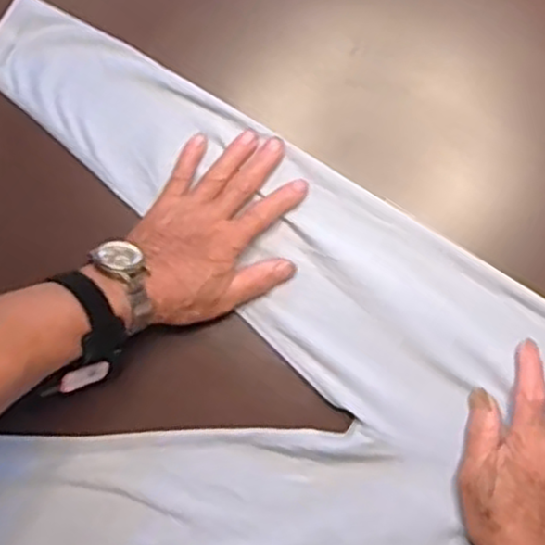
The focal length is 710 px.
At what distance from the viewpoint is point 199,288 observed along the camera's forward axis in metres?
0.574

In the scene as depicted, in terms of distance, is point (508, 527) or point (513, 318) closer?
point (508, 527)

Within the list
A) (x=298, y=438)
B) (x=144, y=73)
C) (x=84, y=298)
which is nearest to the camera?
(x=84, y=298)

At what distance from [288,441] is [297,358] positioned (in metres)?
0.066

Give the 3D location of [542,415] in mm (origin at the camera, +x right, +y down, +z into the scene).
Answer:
(209, 108, 557)

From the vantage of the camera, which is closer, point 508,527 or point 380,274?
point 508,527

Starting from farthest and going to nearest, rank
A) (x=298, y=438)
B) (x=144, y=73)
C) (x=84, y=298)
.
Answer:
(x=144, y=73) → (x=298, y=438) → (x=84, y=298)

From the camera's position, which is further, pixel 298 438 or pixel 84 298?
pixel 298 438

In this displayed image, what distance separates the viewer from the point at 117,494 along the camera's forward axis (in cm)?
59.4

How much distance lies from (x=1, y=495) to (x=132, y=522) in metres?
0.106

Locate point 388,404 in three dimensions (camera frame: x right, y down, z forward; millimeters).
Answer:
(95, 105, 591)

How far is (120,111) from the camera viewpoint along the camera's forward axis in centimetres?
63.1

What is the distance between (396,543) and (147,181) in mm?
357

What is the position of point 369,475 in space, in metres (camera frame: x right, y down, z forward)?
(0.078, 0.160, 0.590)

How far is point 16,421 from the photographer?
23.97 inches

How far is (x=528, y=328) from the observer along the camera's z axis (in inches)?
23.13

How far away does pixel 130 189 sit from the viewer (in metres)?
0.614

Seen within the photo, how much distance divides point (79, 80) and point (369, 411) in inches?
15.31

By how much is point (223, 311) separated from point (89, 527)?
0.197m

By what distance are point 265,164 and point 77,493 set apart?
12.06 inches

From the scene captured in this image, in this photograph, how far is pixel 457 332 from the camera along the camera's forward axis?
23.19 inches

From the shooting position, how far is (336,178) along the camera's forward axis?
0.616 metres

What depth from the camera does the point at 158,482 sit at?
0.595 m
